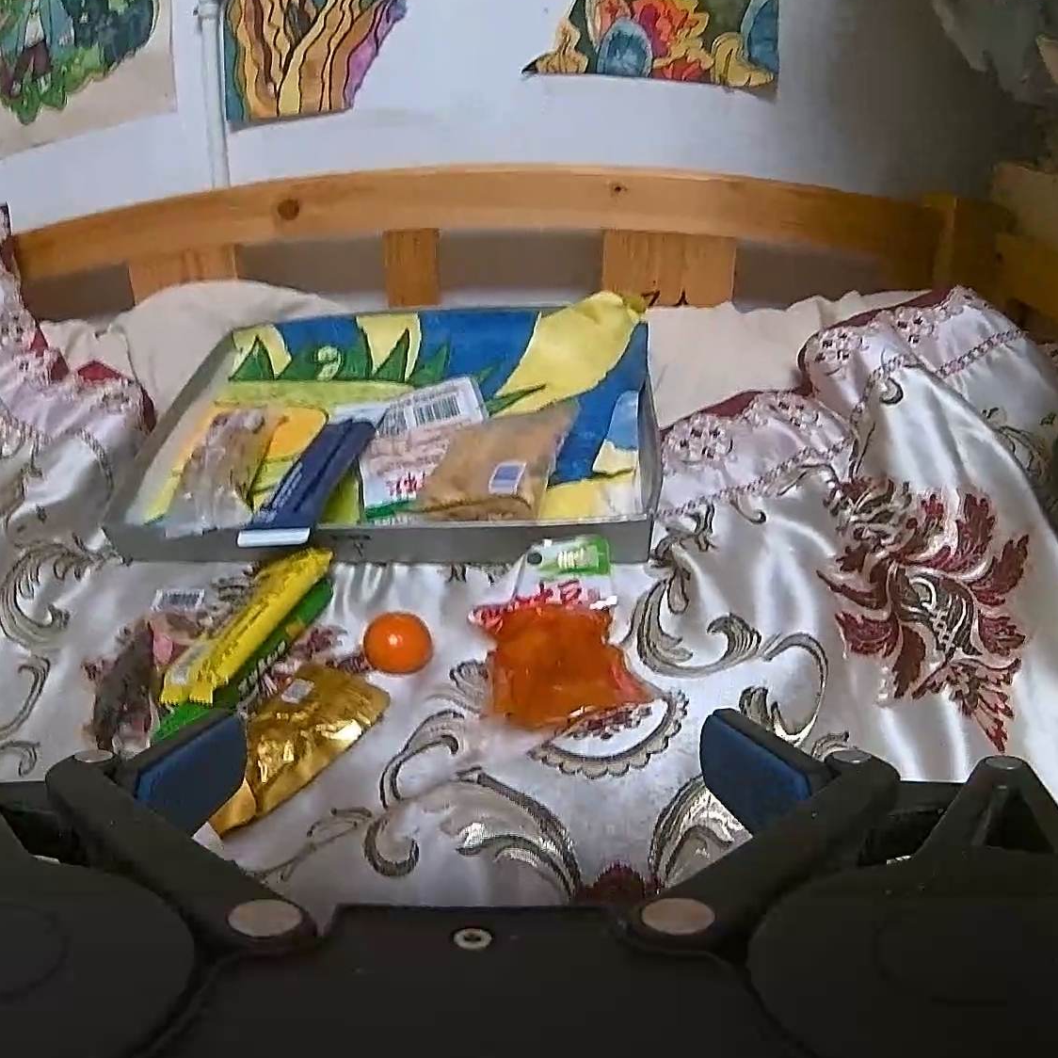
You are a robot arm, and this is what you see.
Is the orange ball less wide than 5cm?
Options: Yes | No
Yes
relative to the gold packet, is the tray located at [372, 547] down or up in the photo
Options: down | up
up
With the wrist camera held in place, toward which side should the gold packet be moved to centre it horizontally in the image?
Options: left | right
right
